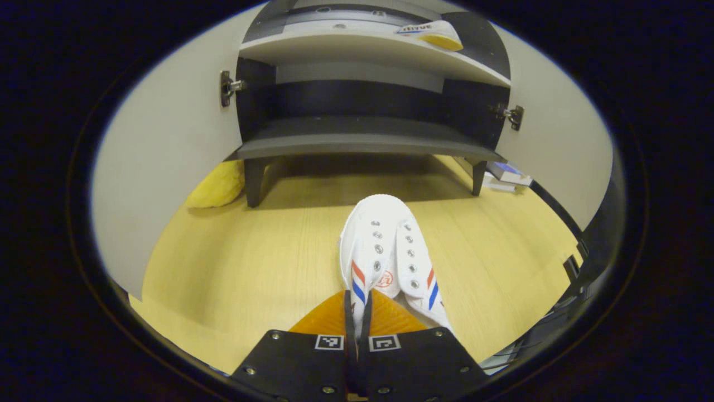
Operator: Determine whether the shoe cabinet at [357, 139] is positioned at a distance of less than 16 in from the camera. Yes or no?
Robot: Yes.
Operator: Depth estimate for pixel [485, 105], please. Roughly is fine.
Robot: 27 cm.
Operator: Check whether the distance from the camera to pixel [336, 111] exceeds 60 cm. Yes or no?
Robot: No.
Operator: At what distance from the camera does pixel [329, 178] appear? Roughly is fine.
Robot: 38 cm.
